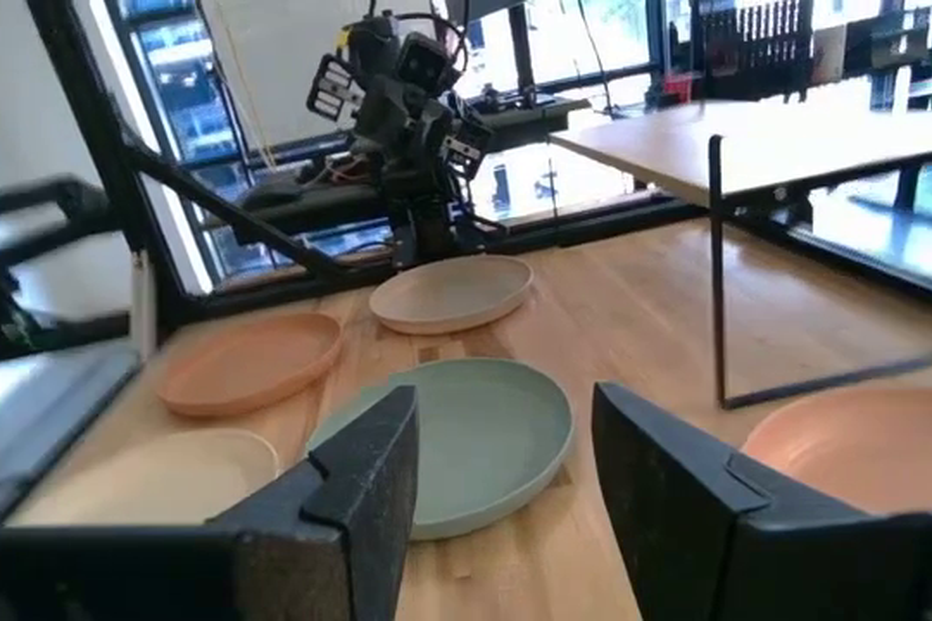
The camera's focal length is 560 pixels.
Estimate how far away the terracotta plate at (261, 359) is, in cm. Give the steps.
Physical span ≈ 18.2 cm
Edges: (165, 402), (340, 328)
Span in pixels = √((340 - 165)² + (402 - 328)²) = 190 px
Depth = focal length × physical span / span in pixels = 560 × 18.2 / 190 = 53.6 cm
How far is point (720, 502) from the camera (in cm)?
6.3
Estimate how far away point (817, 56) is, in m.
2.12
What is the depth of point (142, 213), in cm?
68.1
